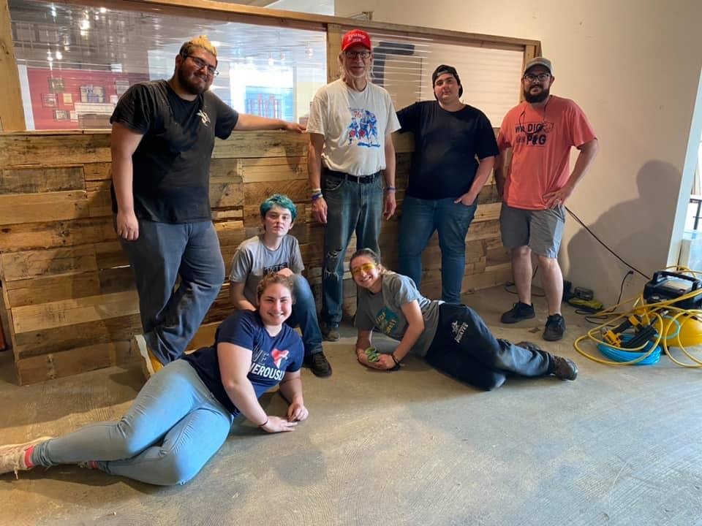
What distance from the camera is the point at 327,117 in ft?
8.98

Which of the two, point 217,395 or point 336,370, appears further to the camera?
point 336,370

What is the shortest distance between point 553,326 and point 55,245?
258 centimetres

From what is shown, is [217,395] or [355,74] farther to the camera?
[355,74]

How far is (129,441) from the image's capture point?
5.64 ft

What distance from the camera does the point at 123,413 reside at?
2232 millimetres

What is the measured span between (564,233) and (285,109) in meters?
2.14

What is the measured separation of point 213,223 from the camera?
2.70m

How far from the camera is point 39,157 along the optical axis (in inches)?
90.8

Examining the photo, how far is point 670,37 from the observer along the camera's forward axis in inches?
121

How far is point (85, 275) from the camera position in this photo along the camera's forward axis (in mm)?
2523

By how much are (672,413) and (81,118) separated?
2.94 m

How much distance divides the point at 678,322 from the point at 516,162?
3.96 feet

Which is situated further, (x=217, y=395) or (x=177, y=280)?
(x=177, y=280)

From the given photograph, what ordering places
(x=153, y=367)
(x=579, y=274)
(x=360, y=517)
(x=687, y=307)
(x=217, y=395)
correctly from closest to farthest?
(x=360, y=517) < (x=217, y=395) < (x=153, y=367) < (x=687, y=307) < (x=579, y=274)

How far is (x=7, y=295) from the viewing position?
94.0 inches

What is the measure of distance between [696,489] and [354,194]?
190 cm

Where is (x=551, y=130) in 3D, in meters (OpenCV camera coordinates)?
(1.10, -0.73, 3.00)

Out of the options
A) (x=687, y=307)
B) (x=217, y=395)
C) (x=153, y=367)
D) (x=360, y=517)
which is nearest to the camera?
(x=360, y=517)

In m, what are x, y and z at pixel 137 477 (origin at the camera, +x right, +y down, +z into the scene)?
(-0.70, 0.70, 1.78)

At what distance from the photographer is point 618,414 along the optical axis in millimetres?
2260

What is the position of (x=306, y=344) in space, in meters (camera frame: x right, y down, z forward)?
(-0.22, 0.40, 2.67)

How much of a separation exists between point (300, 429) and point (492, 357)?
0.90m
